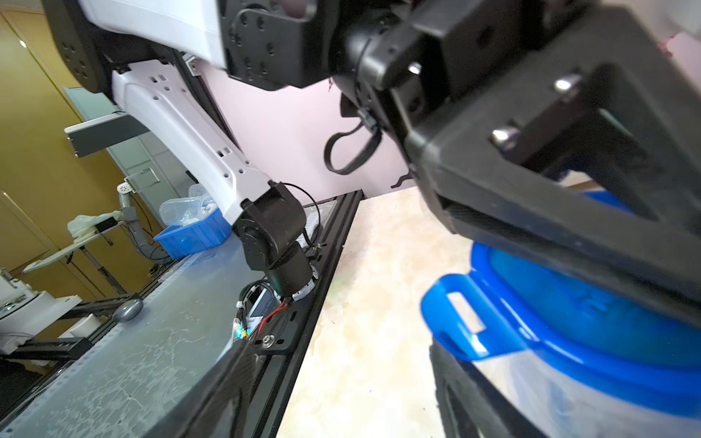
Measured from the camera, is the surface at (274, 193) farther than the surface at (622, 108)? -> Yes
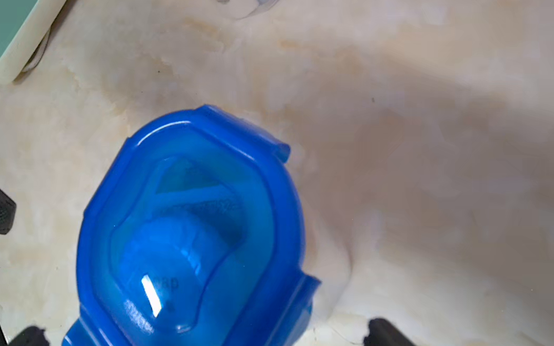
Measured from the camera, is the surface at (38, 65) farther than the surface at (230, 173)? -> Yes
